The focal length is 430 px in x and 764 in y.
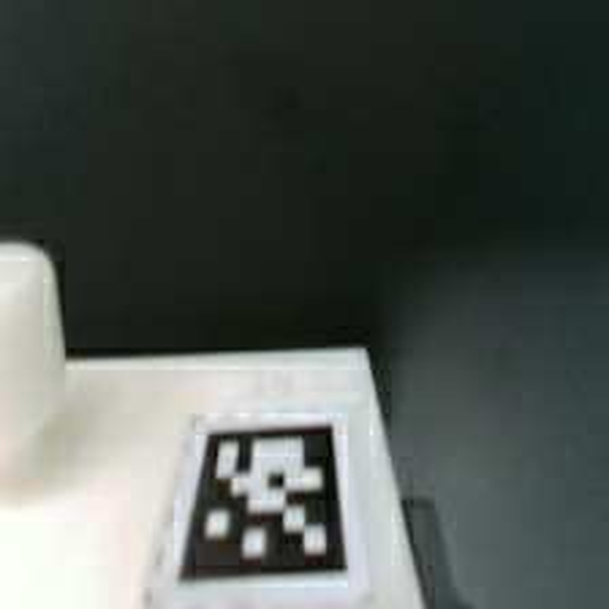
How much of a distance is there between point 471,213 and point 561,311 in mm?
26

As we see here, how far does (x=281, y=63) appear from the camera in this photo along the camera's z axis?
3.49 inches

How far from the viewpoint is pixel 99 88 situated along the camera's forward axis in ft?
0.29

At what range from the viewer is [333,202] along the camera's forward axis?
0.09 metres

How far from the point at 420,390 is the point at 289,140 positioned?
0.04 meters

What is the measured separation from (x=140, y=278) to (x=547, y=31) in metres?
0.09

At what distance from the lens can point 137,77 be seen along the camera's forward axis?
0.289 ft

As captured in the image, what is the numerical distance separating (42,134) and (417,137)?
0.258 feet

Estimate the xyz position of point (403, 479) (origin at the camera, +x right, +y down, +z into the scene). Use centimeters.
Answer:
(2.3, 2.5, 10.5)

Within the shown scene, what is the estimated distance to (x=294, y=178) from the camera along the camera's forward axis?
92mm

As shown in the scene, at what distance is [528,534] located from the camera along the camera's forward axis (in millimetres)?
108

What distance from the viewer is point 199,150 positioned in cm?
9.1

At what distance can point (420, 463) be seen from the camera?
10.4 cm

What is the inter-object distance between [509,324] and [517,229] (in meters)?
0.01

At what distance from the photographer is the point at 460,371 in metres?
0.10

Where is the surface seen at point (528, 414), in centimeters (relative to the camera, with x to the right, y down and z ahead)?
(5.2, 1.5, 10.3)

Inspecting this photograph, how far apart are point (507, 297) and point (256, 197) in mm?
58

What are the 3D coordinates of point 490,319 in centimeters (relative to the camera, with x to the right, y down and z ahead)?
(4.2, 0.3, 9.9)
